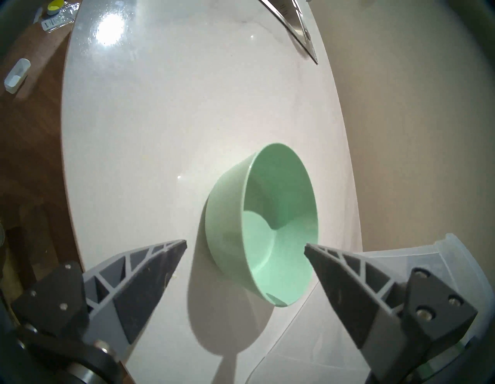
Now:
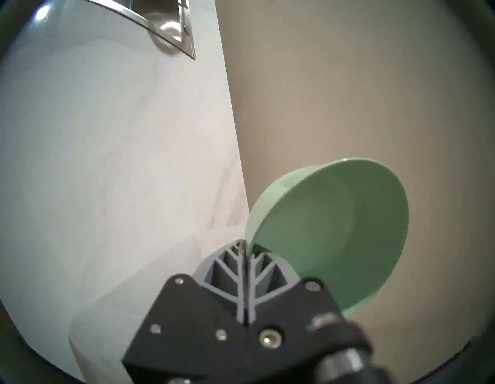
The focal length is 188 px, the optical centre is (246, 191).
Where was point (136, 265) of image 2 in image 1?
[304, 294]
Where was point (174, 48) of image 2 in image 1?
[304, 51]
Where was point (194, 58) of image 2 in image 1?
[317, 63]
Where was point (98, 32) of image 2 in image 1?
[253, 16]
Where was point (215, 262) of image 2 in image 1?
on the gripper
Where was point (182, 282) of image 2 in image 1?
on the gripper
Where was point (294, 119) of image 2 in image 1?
[407, 126]
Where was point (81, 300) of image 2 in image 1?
[261, 348]
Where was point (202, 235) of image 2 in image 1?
hidden
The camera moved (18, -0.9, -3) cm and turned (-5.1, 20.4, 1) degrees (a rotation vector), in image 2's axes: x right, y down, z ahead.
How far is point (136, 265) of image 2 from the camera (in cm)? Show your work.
Same point in image 1: (304, 294)
Lens distortion: too large to triangulate
Depth ≈ 30.7 cm
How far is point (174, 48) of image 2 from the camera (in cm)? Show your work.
Same point in image 1: (304, 51)
Lens distortion: too large to triangulate
Depth ≈ 45.2 cm
